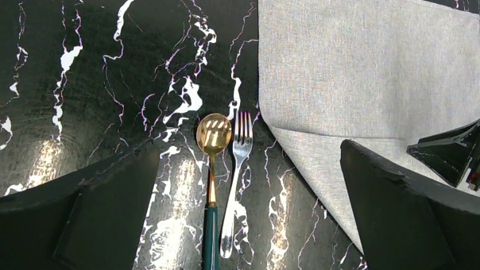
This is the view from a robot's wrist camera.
Input: Where's the fabric at pixel column 377, row 67 relative to the claw, left or right?
(A) right
(B) left
Output: A
Input: Should the jaws be shifted right to match up with the silver fork?
(A) No
(B) Yes
Output: A
Input: Should the end effector go left or right so it's aligned with the slim teal handle?
(A) right
(B) left
Output: B
Input: Please say whether the gold spoon lies to the right of the robot's hand.
(A) Yes
(B) No
Output: B
Input: If the end effector travels 70 millimetres straight along where it's pointed, does it stop short of the gold spoon?
(A) No
(B) Yes
Output: B
Input: what's the forward distance to the fabric at pixel column 377, row 67 from the fingertips along the tool axis
(A) 273 millimetres
(B) 2765 millimetres
(C) 1279 millimetres
(D) 591 millimetres
Output: A
